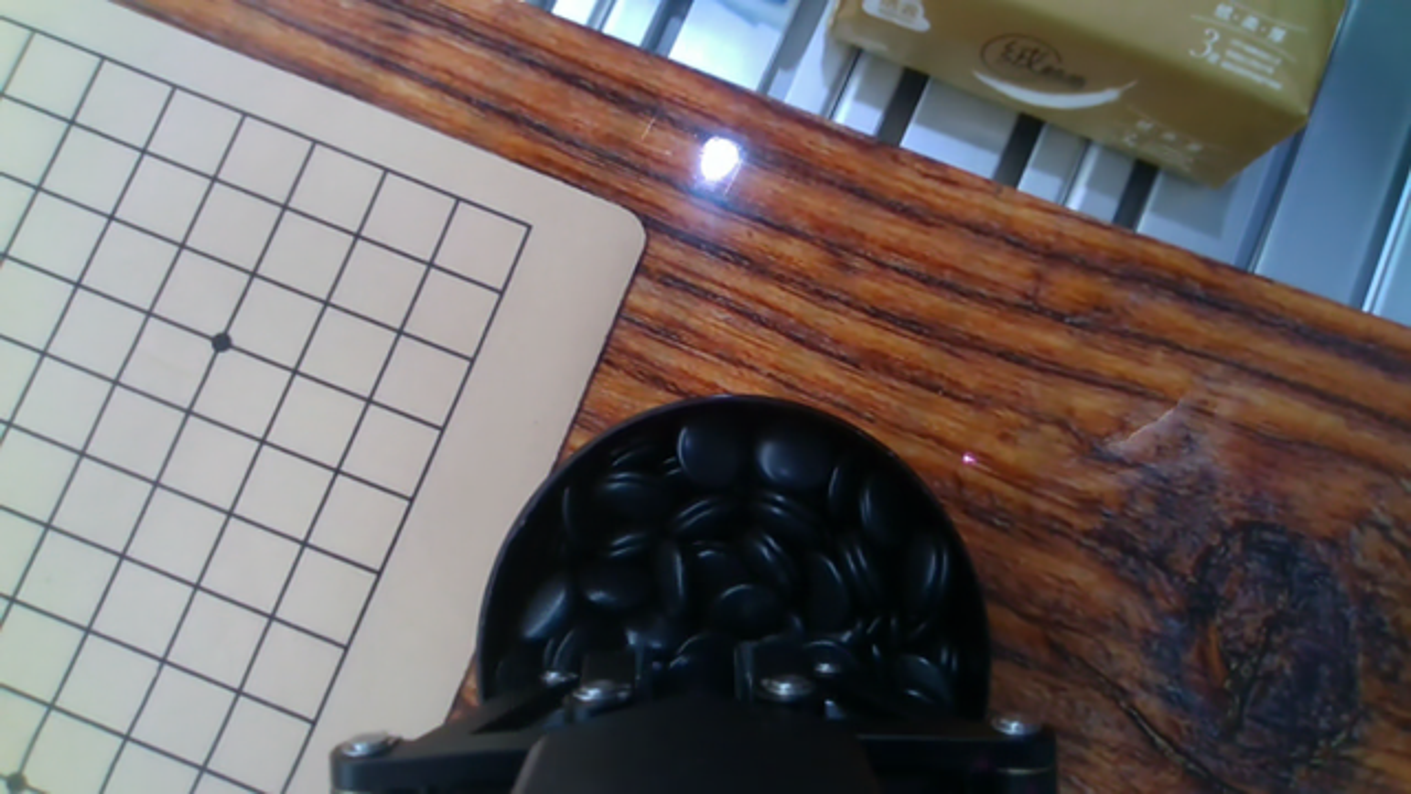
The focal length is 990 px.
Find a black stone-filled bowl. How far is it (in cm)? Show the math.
Position in the image: (733, 526)
Edge pixels: (505, 541), (967, 562)
Apparent size = √((967 - 505)² + (562 - 541)²) = 462 px
Physical size ≈ 11.8 cm
Distance = focal length × physical size / apparent size = 990 × 11.8 / 462 = 25.3 cm
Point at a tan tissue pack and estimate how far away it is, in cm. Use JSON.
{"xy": [1178, 78], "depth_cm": 27.3}
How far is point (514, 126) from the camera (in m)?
0.313
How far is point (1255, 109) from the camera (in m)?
0.272
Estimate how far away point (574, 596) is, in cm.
25.6
